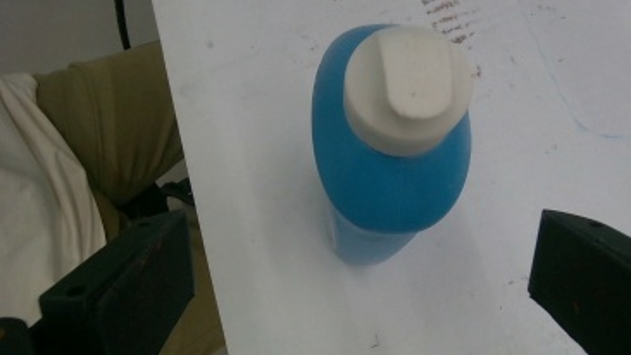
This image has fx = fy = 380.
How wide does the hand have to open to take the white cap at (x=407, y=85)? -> 0.032 metres.
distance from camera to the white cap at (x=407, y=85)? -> 0.088 metres.
